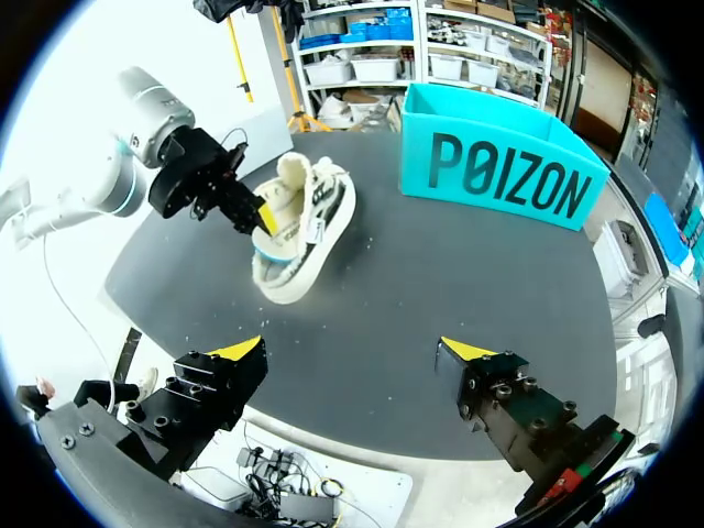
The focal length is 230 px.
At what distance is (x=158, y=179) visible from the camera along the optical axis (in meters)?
0.163

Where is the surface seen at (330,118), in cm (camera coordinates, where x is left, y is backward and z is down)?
(23.5, -224.3, -159.2)

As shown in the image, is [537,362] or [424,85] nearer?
[537,362]

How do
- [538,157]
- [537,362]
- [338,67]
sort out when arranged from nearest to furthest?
[537,362], [538,157], [338,67]

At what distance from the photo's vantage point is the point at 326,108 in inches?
86.12

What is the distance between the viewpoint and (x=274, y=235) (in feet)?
0.909

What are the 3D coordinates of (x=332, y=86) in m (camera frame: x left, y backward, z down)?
(0.184, -1.794, -1.698)

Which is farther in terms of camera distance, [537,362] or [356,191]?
[356,191]

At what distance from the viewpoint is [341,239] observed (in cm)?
35.2

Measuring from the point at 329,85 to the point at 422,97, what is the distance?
6.279 ft

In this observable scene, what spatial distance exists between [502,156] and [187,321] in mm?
552

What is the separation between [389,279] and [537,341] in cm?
22.3

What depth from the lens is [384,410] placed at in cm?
20.6

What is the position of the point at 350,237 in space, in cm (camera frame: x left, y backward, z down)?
(0.2, -35.4, -3.6)

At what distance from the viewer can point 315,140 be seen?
0.595 metres

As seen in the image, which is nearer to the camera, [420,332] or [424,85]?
[420,332]

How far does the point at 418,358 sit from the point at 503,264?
7.44 inches

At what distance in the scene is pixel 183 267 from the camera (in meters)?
0.362

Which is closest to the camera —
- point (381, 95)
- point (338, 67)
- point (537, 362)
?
point (537, 362)

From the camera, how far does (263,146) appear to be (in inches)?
20.52

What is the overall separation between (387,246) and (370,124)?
1.673 metres

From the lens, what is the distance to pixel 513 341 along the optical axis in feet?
0.737

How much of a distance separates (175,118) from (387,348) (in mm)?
377
